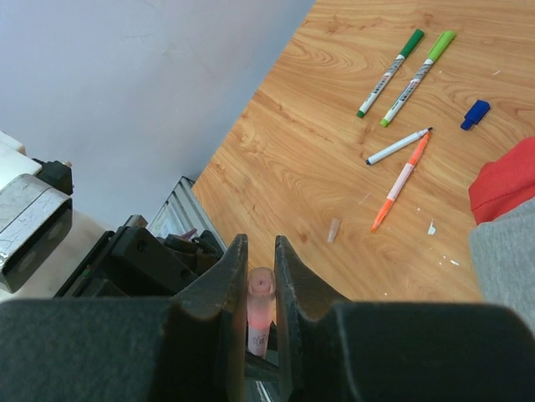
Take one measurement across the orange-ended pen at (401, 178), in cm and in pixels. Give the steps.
Real size ≈ 13.7 cm
Endpoints: (371, 231), (429, 132)
Size in the image = √((429 - 371)² + (231 - 132)²) = 115 px
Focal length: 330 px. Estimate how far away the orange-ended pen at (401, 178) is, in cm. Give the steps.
Depth = focal length × real size / size in the image = 330 × 13.7 / 115 = 39.3 cm
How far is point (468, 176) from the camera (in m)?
0.34
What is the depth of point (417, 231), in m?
0.36
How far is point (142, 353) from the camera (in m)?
0.03
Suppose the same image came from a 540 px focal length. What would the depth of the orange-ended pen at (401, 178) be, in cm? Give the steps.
Depth = focal length × real size / size in the image = 540 × 13.7 / 115 = 64.3 cm
